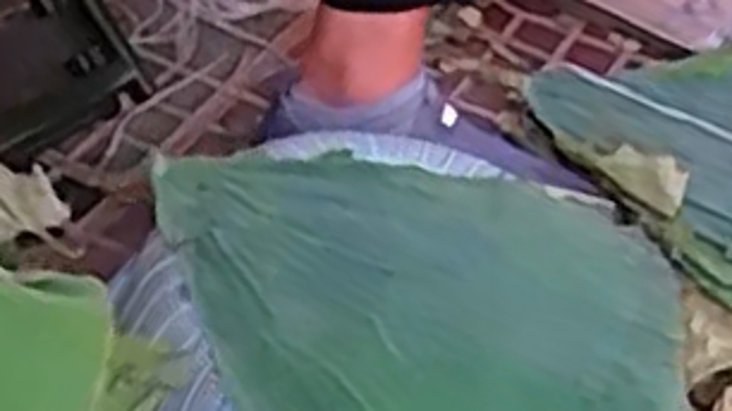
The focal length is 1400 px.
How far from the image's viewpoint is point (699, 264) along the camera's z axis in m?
0.99

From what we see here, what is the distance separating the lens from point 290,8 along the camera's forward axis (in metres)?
1.29

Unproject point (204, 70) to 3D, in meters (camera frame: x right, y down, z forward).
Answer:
(-0.138, -0.115, 1.185)

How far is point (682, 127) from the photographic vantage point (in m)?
1.13

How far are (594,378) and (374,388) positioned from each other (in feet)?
0.39

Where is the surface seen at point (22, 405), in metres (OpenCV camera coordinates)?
(-0.071, 0.041, 0.289)

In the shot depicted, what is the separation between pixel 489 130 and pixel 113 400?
0.85m

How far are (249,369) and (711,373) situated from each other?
1.000 feet

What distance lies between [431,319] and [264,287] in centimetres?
9.7

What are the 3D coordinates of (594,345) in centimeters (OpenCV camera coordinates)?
(12.6, 7.7, 78.5)

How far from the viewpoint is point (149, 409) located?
1.069 feet

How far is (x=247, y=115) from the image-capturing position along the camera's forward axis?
3.720 feet

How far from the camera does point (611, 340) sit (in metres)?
0.79

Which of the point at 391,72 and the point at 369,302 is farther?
the point at 391,72

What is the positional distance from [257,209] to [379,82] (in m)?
0.19

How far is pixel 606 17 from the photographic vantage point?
1.30 metres

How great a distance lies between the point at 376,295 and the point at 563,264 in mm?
124

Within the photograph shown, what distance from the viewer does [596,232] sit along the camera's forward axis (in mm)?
879

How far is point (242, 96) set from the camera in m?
1.17

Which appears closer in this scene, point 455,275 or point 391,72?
point 455,275
